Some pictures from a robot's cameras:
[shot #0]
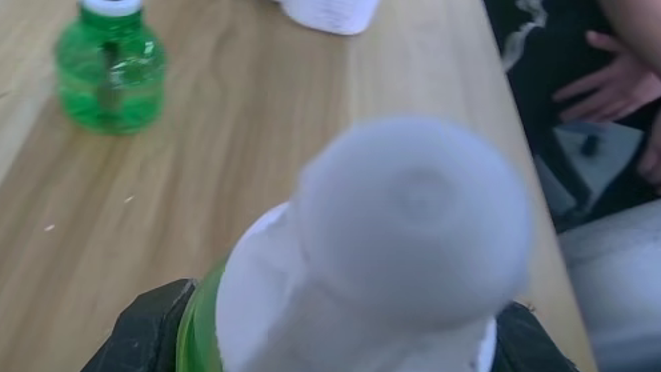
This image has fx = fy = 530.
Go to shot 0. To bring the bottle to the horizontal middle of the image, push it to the right.
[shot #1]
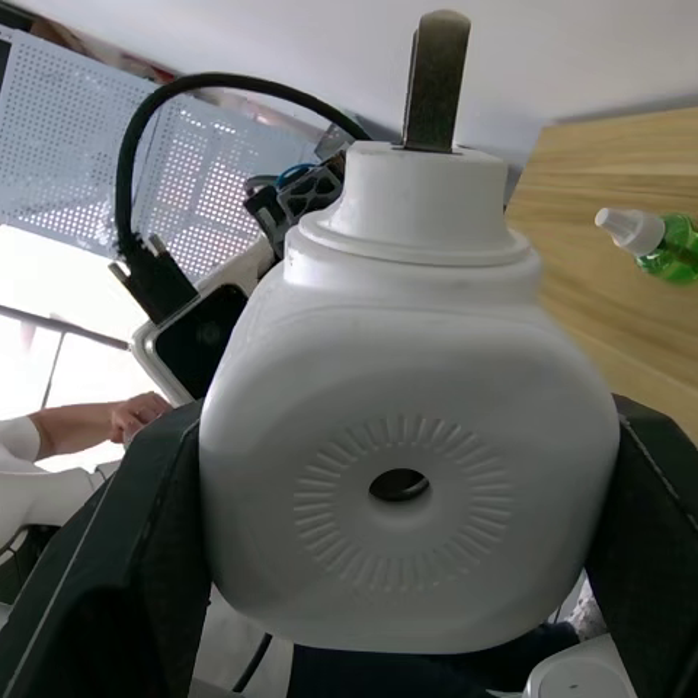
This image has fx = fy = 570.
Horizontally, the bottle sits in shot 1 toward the right.
